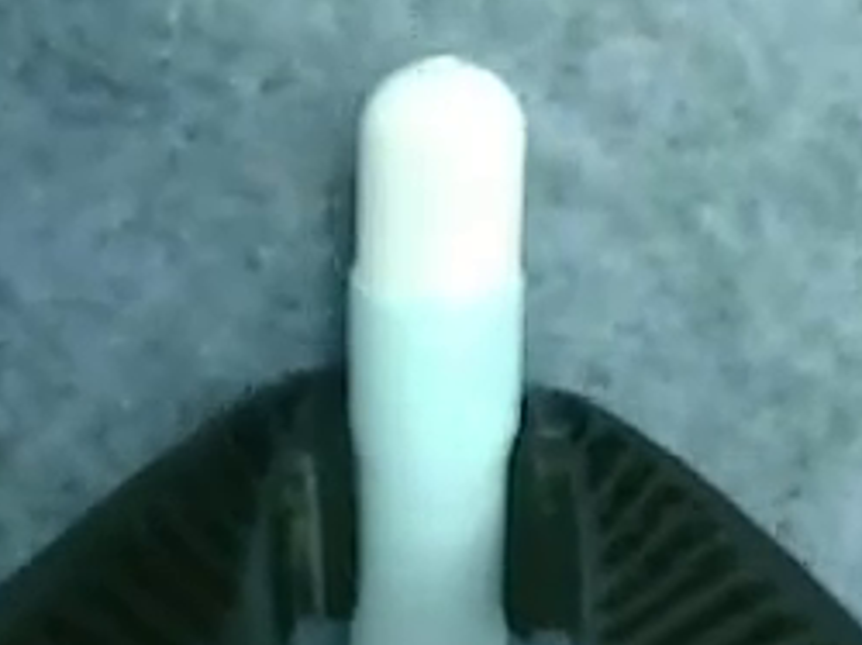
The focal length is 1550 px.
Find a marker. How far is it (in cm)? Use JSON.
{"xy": [439, 281], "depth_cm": 10.6}
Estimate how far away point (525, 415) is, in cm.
11.6
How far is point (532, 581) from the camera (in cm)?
11.2
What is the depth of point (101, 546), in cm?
10.0
